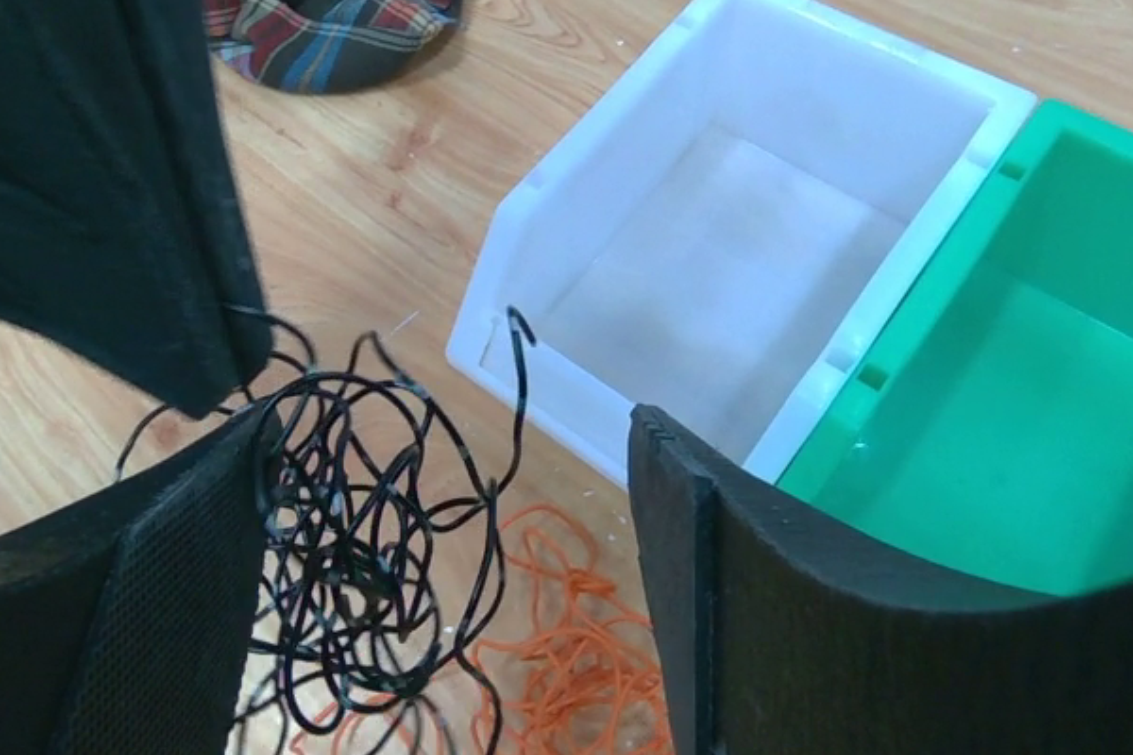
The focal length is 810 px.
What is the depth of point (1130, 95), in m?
0.36
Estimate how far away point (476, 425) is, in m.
0.32
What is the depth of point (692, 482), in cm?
10.4
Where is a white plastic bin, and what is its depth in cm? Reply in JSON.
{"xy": [716, 234], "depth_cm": 34.5}
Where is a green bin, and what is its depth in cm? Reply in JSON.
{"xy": [1048, 446], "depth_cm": 29.0}
